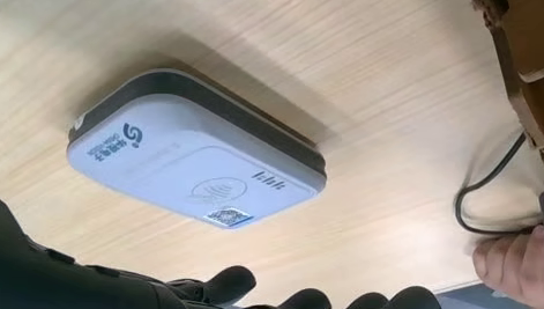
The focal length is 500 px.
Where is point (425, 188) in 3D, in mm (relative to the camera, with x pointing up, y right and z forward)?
(-23, 104, 327)

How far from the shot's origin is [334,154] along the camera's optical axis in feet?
0.935

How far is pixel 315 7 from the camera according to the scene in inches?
7.57

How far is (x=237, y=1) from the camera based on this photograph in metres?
0.191

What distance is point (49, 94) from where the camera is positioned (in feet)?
0.781

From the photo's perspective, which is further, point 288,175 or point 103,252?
point 103,252

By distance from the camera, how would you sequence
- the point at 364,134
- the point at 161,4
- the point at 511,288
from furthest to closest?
the point at 511,288 → the point at 364,134 → the point at 161,4

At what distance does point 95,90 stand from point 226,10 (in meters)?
0.080

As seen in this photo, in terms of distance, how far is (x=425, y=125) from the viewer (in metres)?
0.263

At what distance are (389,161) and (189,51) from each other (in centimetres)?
14.1

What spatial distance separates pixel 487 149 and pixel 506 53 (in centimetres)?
18.4

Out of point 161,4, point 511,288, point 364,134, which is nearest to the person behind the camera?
point 161,4

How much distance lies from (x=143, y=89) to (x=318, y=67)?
7.4 centimetres

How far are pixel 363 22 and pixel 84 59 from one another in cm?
11.7

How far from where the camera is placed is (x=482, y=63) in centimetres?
22.2

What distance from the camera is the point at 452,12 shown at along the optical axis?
0.196 metres

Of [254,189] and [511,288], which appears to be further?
[511,288]

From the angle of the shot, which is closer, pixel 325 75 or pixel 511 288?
pixel 325 75

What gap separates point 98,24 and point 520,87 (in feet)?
0.514

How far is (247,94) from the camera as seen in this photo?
0.773 feet

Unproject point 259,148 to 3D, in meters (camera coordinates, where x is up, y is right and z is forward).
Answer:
(0.002, -0.005, 0.233)

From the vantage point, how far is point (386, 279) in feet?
1.687

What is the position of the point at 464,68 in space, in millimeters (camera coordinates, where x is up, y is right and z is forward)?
(39, 89, 225)
